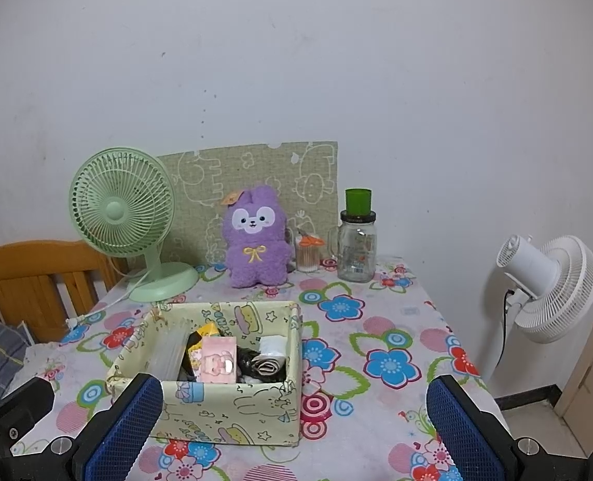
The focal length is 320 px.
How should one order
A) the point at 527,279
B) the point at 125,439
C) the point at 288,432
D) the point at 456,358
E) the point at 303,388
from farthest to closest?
the point at 527,279, the point at 456,358, the point at 303,388, the point at 288,432, the point at 125,439

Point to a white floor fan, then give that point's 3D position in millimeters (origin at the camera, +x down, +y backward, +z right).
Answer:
(546, 289), at (91, -583, 593)

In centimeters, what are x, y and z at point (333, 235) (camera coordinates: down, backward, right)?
(-1.3, -74.9, 8.6)

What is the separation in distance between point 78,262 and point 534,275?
1.17 metres

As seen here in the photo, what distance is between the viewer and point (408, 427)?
29.6 cm

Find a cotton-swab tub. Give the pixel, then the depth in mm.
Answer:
[309,253], 690 mm

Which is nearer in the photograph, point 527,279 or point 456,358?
point 456,358

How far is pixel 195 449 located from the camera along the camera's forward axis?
0.917 ft

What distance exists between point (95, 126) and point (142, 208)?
36.5 centimetres

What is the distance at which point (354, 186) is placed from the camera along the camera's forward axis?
2.380 ft

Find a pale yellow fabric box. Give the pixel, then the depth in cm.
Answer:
[234, 411], 26.1 cm

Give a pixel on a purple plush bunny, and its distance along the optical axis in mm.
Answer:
[256, 241], 640 mm

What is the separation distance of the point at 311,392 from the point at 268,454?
0.10 meters

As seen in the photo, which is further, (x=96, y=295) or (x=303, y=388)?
(x=96, y=295)

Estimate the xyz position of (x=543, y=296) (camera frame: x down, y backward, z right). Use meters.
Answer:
(0.110, -0.589, 0.591)

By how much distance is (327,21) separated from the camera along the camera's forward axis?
0.60 m

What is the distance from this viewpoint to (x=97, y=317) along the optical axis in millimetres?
547

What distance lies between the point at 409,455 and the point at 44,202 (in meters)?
1.02

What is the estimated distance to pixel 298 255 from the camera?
2.282ft

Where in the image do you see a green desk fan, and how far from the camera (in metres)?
(123, 222), 0.513 metres

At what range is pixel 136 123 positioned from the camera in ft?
2.19

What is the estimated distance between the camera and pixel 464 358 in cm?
39.7
